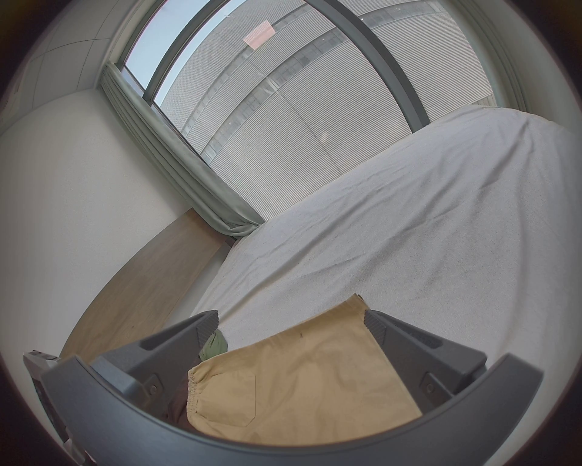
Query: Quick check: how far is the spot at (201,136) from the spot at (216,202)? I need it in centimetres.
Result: Roughly 54.3 cm in a straight line.
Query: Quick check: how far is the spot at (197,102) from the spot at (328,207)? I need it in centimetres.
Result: Roughly 123.7 cm in a straight line.
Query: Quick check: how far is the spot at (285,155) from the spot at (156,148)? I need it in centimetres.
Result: Roughly 100.8 cm in a straight line.
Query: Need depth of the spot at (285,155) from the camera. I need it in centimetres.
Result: About 100.6 cm.
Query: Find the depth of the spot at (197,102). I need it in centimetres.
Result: Looks like 85.4 cm.
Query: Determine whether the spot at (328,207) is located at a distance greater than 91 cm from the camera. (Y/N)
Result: N
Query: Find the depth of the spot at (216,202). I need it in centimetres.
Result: The camera is 111.0 cm from the spot at (216,202).
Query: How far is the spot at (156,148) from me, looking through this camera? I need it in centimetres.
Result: It's about 88.1 cm away.
